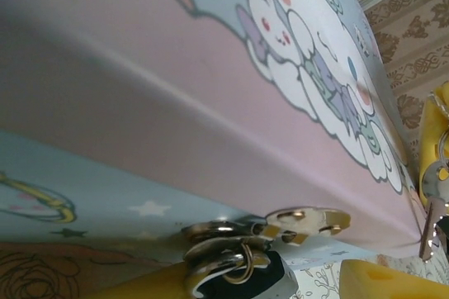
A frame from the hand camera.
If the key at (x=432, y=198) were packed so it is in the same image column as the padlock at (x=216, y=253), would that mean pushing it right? no
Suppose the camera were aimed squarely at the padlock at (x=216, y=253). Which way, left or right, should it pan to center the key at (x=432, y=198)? right
